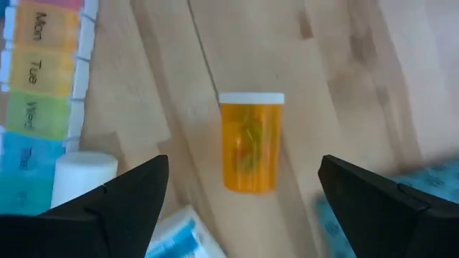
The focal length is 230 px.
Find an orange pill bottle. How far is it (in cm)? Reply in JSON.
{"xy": [250, 142], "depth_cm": 16.0}
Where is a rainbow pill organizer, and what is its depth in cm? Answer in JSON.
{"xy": [39, 86], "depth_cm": 17.6}
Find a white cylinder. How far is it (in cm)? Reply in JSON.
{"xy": [81, 175], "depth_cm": 17.0}
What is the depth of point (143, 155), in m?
0.210
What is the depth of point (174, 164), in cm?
20.9
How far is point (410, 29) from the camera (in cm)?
18.2
